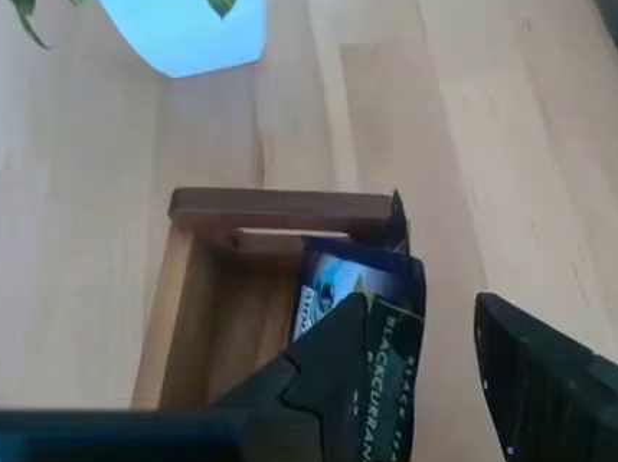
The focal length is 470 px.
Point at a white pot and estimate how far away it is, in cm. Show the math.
Pixel: (183, 28)
Opposite edges: (120, 31), (264, 31)
Apparent size = 264 - 120 = 144 px
True size ≈ 6.2 cm
Depth = focal length × true size / apparent size = 470 × 6.2 / 144 = 20.2 cm
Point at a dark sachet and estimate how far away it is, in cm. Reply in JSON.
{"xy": [378, 331], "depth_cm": 11.3}
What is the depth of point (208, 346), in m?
0.170
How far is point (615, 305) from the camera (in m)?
0.193
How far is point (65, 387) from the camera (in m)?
0.177
